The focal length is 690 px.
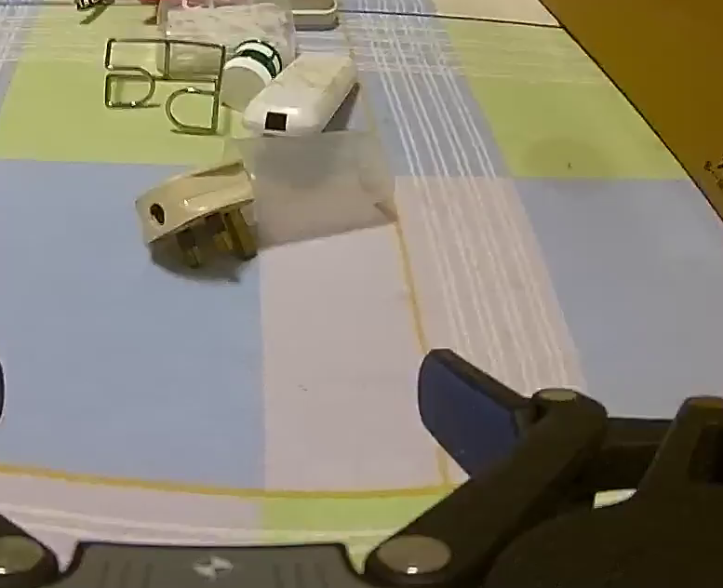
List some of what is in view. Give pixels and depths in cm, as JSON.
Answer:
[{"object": "tablecloth", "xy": [91, 340], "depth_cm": 27.7}]

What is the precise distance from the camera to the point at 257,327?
29.7cm

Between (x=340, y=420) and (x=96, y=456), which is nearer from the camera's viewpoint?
(x=96, y=456)

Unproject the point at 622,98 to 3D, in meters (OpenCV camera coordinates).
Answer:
(0.195, -0.133, 0.468)

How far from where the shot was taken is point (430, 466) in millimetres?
274

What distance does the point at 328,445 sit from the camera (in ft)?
0.889

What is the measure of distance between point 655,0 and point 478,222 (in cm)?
21.1

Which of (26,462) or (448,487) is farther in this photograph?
(448,487)

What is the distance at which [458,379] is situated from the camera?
0.407 feet

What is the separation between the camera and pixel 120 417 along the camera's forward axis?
259mm

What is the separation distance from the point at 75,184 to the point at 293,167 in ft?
0.372

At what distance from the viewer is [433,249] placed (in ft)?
1.134

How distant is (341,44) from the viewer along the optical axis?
1.467 feet

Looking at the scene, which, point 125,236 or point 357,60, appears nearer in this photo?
point 125,236

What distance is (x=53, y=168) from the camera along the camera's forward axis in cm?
33.1

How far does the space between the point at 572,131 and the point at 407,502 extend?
27.3cm

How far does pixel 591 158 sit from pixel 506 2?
0.189m

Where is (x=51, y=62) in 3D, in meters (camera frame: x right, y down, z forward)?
(-0.191, -0.143, 0.386)
